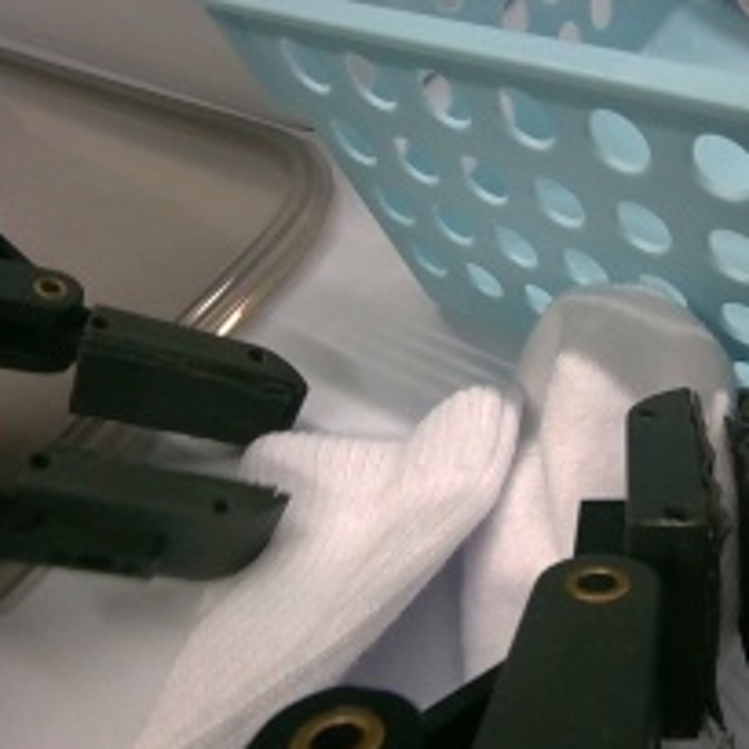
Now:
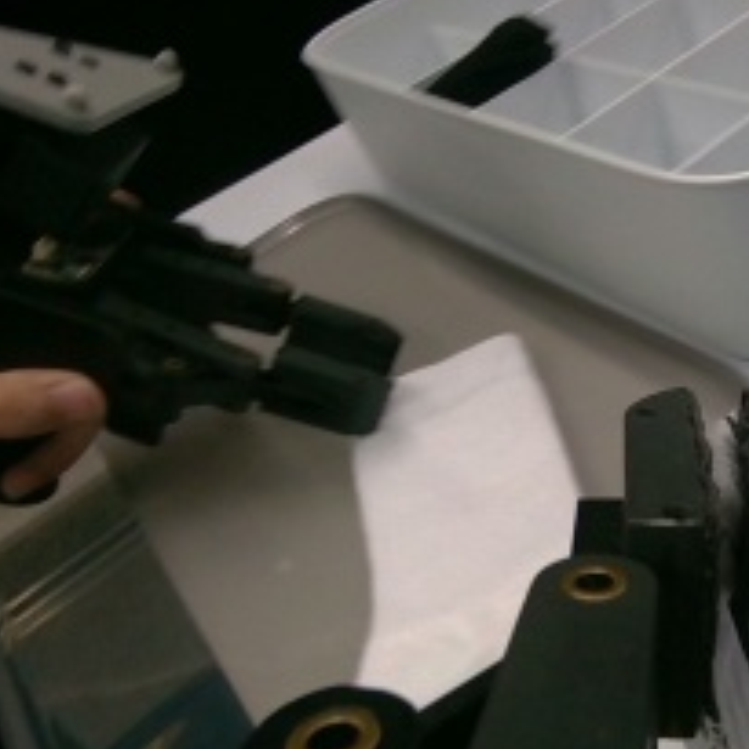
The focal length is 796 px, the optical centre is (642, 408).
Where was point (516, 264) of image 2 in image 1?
[72, 70]
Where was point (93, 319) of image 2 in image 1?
out of view
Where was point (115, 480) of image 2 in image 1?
out of view
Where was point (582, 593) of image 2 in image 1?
on the gripper
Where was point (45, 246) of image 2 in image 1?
out of view
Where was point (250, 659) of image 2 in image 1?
out of view
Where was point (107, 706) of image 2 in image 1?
out of view
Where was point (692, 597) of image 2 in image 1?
on the gripper
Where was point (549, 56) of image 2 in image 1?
out of view
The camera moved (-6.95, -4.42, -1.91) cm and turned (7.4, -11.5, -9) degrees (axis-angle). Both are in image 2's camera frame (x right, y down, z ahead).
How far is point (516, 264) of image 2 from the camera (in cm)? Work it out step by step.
Match in image 1: (72, 70)
Lens distortion: small
Corrected for the turn = (72, 70) rotated by (-7.4, 11.5, 9) degrees = (346, 153)
Parallax in x = 346 - 516 = -170 px
Pixels from centre = 346 - 642 = -296 px
Depth = (focal length * move right - pixels from centre * move ahead) / parallax = (796 * (-6.95) - (-296) * (-1.91)) / (-170) = (-5532.2 - 565.36) / (-170) = -6097.56 / (-170) = 35.9 cm
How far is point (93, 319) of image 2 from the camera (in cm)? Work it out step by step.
Match in image 1: out of view, so can't triangulate
Depth by eye ≈ 22.8 cm
